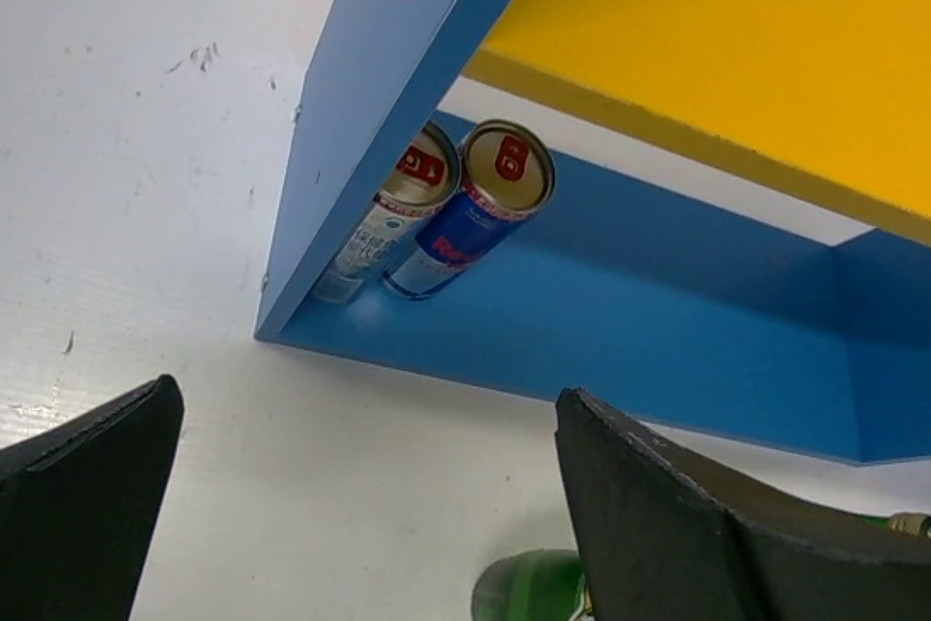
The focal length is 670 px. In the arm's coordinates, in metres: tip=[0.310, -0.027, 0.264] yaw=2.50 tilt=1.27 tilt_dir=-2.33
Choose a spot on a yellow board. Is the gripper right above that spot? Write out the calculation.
Yellow board: at (759, 43)
Going straight down, the gripper lands at: (218, 504)
Offset right in the image ≈ 0.116 m
Offset up in the image ≈ 0.120 m
Image right, in the arm's axes = (cos(yaw), sin(yaw)) = (cos(2.50), sin(2.50)) = (-0.801, 0.598)
Image up, in the arm's axes = (-sin(yaw), cos(yaw)) = (-0.598, -0.801)
Move = offset right × image right + offset up × image up = 0.116 × (-0.801, 0.598) + 0.120 × (-0.598, -0.801) = (-0.165, -0.027) m
New position = tip + move = (0.310, -0.027) + (-0.165, -0.027) = (0.145, -0.054) m
Distance to move = √((-0.165)² + (-0.027)²) = 0.167 m
Lined up (within 0.02 m)? 0.167 ≥ 0.02, so no
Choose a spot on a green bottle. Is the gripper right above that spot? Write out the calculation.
Green bottle: at (533, 615)
Going straight down, the gripper lands at: (218, 504)
Offset right in the image ≈ 0.156 m
Offset up in the image ≈ -0.053 m
Image right, in the arm's axes = (cos(yaw), sin(yaw)) = (cos(2.50), sin(2.50)) = (-0.801, 0.598)
Image up, in the arm's axes = (-sin(yaw), cos(yaw)) = (-0.598, -0.801)
Move = offset right × image right + offset up × image up = 0.156 × (-0.801, 0.598) + (-0.053) × (-0.598, -0.801) = (-0.093, 0.136) m
New position = tip + move = (0.310, -0.027) + (-0.093, 0.136) = (0.217, 0.109) m
Distance to move = √((-0.093)² + 0.136²) = 0.165 m
Lined up (within 0.02 m)? 0.165 ≥ 0.02, so no
